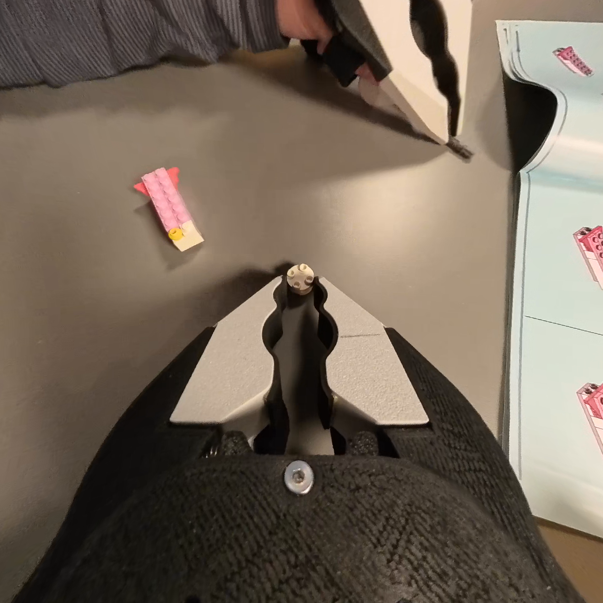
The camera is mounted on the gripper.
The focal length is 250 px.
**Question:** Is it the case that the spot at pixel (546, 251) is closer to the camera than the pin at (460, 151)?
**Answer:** yes

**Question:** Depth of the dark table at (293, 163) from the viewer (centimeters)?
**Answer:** Roughly 18.5 cm from the viewpoint.

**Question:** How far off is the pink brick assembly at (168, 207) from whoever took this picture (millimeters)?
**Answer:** 158 mm from the camera.

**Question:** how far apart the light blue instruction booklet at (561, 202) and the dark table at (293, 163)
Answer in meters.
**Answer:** Just about 0.177 m.

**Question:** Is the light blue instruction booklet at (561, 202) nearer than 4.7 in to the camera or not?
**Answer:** no

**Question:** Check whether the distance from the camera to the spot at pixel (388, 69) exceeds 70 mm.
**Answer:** yes

